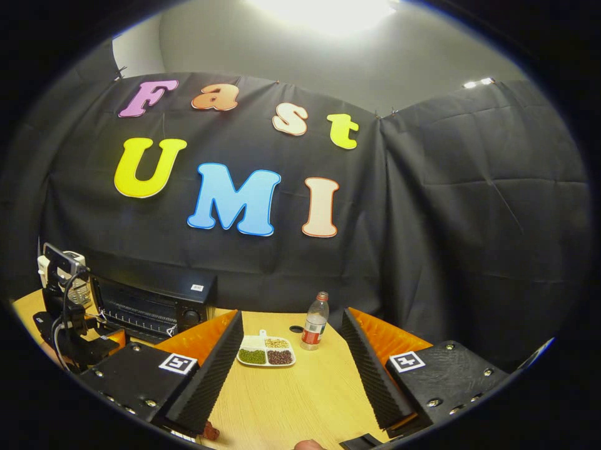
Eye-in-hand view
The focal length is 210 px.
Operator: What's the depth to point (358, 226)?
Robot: Roughly 34.9 in.
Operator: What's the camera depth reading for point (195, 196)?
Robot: I'd estimate 26.3 in.
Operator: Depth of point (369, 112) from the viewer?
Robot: 42.4 in, roughly.
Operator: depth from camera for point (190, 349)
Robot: That's 2.9 in.
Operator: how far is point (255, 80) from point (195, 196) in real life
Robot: 33.2 in or so.
